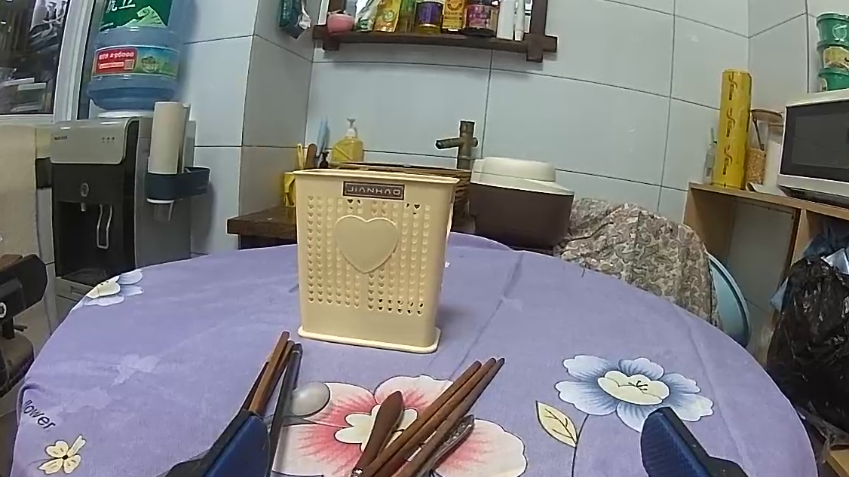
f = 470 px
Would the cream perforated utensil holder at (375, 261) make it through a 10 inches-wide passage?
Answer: yes
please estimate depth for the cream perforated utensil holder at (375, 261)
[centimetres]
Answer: 39.9 centimetres
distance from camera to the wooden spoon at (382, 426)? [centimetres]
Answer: 28.8 centimetres
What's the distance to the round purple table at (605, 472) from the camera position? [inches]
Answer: 10.4 inches
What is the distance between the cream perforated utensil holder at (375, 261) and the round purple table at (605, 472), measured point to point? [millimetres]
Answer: 252 millimetres
